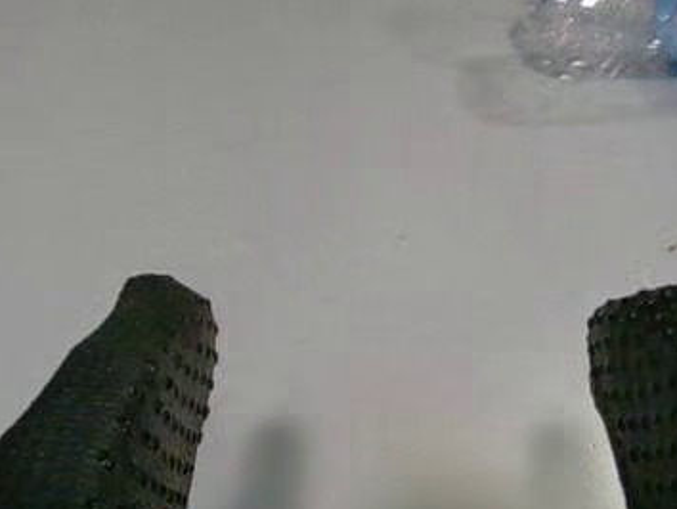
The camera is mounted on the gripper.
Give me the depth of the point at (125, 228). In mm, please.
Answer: 221mm.
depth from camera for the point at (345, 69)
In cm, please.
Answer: 29.4cm.
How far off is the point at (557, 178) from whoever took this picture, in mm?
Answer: 244mm.
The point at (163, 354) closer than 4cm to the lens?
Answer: No.
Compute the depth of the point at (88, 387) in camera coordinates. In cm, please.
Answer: 7.3cm.
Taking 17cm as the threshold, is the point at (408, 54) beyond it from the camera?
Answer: Yes.
